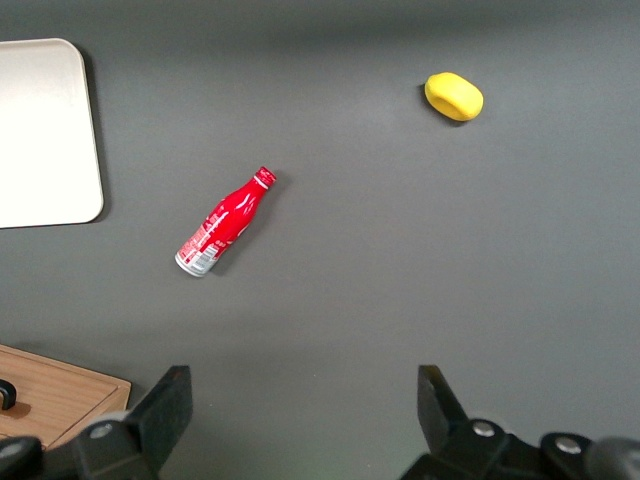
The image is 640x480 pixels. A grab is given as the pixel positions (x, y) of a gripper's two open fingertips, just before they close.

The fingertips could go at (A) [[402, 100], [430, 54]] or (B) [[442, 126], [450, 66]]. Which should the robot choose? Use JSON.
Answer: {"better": "B", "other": "misses"}

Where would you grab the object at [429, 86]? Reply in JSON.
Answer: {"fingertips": [[436, 123], [466, 72]]}

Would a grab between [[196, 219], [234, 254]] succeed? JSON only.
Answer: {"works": true}

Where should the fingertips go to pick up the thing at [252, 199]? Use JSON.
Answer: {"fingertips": [[211, 203], [249, 235]]}

